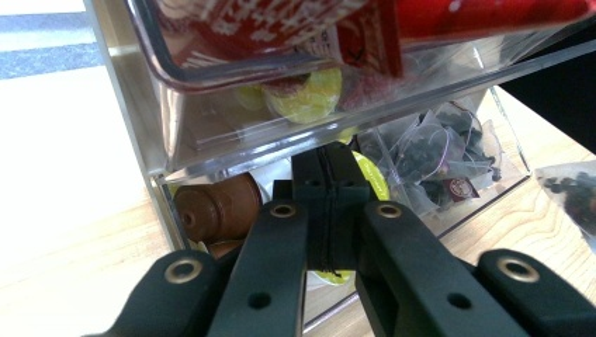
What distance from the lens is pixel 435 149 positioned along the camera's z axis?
224 millimetres

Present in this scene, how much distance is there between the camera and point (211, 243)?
157 mm

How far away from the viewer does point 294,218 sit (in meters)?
0.08

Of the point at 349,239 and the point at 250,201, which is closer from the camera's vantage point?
the point at 349,239

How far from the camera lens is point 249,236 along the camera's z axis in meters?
0.07

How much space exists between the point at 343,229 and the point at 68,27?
5.854 ft

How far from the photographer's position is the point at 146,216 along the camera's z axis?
0.24 m

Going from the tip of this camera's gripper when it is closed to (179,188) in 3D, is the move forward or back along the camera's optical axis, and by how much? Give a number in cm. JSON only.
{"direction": "forward", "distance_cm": 5.3}

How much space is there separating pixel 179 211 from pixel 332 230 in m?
0.10

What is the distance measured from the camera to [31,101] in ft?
0.96

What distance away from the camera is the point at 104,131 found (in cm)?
28.8

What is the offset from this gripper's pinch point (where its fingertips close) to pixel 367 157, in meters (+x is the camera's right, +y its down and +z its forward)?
(0.040, -0.002, 0.088)

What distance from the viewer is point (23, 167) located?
0.819 feet

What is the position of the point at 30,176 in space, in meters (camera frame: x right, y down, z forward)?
(-0.218, 0.006, 0.246)

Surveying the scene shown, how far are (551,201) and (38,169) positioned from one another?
0.51 metres

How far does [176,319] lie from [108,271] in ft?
0.68

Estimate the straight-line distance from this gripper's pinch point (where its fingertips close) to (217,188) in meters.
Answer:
0.08

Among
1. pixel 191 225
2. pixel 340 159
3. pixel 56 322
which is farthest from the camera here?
pixel 56 322

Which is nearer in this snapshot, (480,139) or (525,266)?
(525,266)

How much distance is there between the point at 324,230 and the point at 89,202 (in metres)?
0.23

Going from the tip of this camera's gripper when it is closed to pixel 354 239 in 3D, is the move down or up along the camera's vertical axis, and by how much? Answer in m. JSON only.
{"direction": "down", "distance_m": 0.025}

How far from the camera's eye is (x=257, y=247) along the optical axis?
65 mm

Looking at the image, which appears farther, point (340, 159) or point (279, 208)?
point (340, 159)

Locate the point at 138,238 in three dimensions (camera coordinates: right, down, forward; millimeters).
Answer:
(-122, 53, 232)

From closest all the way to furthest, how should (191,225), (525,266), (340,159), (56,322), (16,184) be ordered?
(525,266) < (340,159) < (191,225) < (56,322) < (16,184)

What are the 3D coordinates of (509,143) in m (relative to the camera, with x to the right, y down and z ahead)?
(0.173, -0.020, 0.248)

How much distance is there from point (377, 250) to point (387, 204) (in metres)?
0.02
